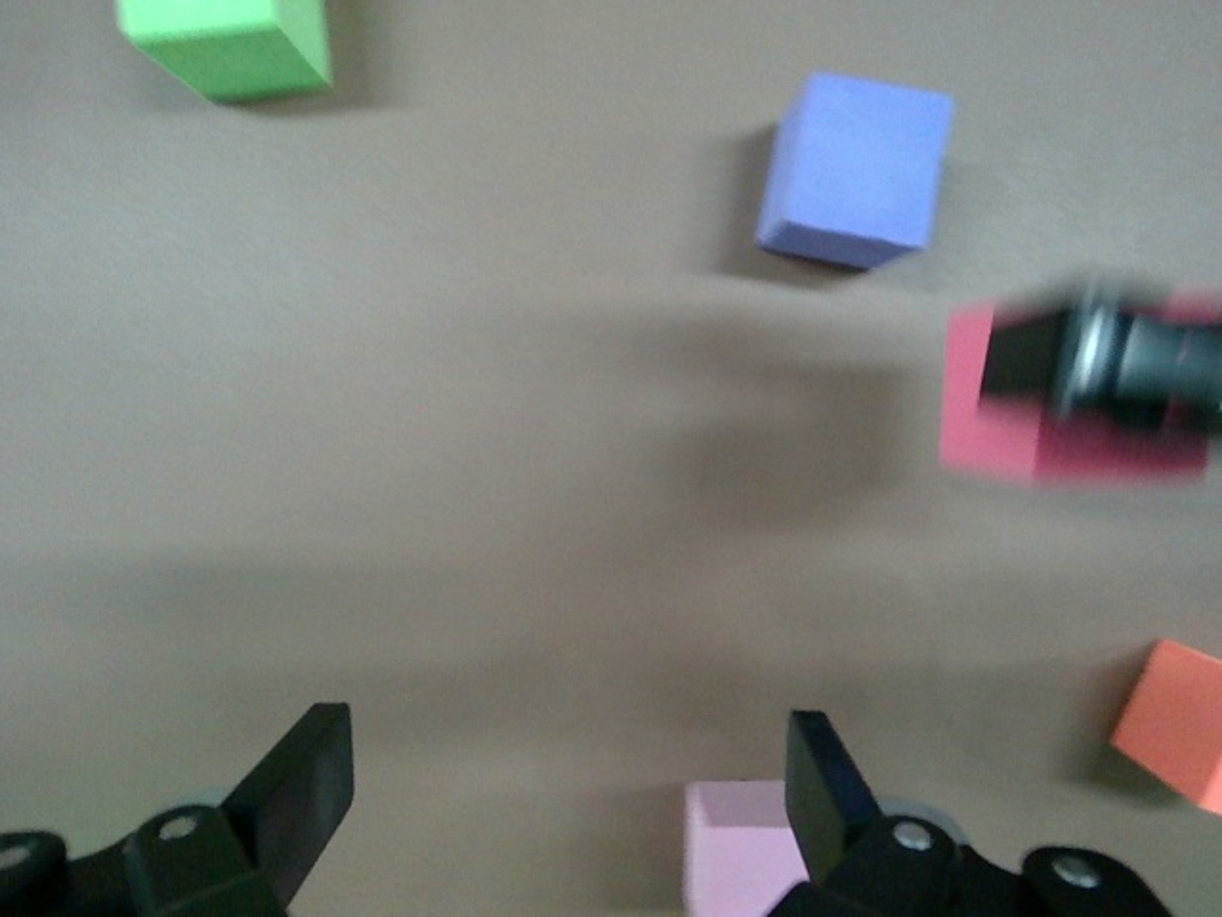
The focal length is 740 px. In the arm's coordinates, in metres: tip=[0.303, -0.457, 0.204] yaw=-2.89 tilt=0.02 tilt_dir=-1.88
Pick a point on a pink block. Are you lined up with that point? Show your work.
Pink block: at (743, 851)
Going straight down, the gripper lands at: (593, 560)
Offset right in the image ~ 0.067 m
Offset up in the image ~ -0.125 m
Image right, in the arm's axes = (cos(yaw), sin(yaw)) = (cos(-2.89), sin(-2.89)) = (-0.969, -0.249)
Image up, in the arm's axes = (-sin(yaw), cos(yaw)) = (0.249, -0.969)
Move = offset right * image right + offset up * image up = 0.067 * (-0.969, -0.249) + (-0.125) * (0.249, -0.969) = (-0.096, 0.104) m
Target = tip + move = (0.303, -0.457) + (-0.096, 0.104) = (0.207, -0.353) m
Distance to move = sqrt((-0.096)**2 + 0.104**2) = 0.142 m
Lined up (within 0.02 m)? 0.142 >= 0.02, so no
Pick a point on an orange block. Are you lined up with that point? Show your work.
Orange block: at (1175, 723)
Going straight down, the gripper lands at: (593, 560)
Offset right in the image ~ 0.281 m
Offset up in the image ~ -0.080 m
Image right, in the arm's axes = (cos(yaw), sin(yaw)) = (cos(-2.89), sin(-2.89)) = (-0.969, -0.249)
Image up, in the arm's axes = (-sin(yaw), cos(yaw)) = (0.249, -0.969)
Move = offset right * image right + offset up * image up = 0.281 * (-0.969, -0.249) + (-0.080) * (0.249, -0.969) = (-0.292, 0.008) m
Target = tip + move = (0.303, -0.457) + (-0.292, 0.008) = (0.011, -0.449) m
Distance to move = sqrt((-0.292)**2 + 0.008**2) = 0.292 m
Lined up (within 0.02 m)? 0.292 >= 0.02, so no
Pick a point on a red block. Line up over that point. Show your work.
Red block: at (1070, 430)
Going straight down, the gripper lands at: (593, 560)
Offset right in the image ~ 0.132 m
Offset up in the image ~ 0.067 m
Image right, in the arm's axes = (cos(yaw), sin(yaw)) = (cos(-2.89), sin(-2.89)) = (-0.969, -0.249)
Image up, in the arm's axes = (-sin(yaw), cos(yaw)) = (0.249, -0.969)
Move = offset right * image right + offset up * image up = 0.132 * (-0.969, -0.249) + 0.067 * (0.249, -0.969) = (-0.111, -0.098) m
Target = tip + move = (0.303, -0.457) + (-0.111, -0.098) = (0.192, -0.555) m
Distance to move = sqrt((-0.111)**2 + (-0.098)**2) = 0.148 m
Lined up before moving (within 0.02 m)? 0.148 >= 0.02, so no
